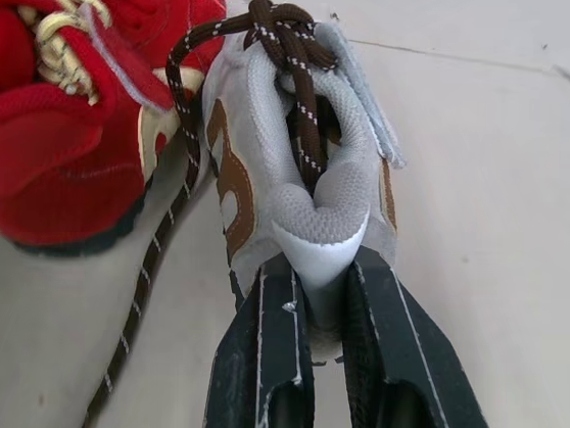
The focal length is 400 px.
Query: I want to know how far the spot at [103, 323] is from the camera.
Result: approximately 15.3 cm
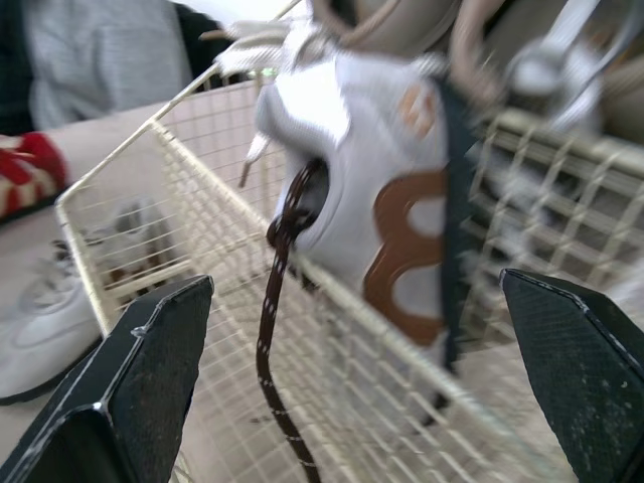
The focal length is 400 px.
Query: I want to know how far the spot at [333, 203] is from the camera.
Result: approximately 11.2 cm
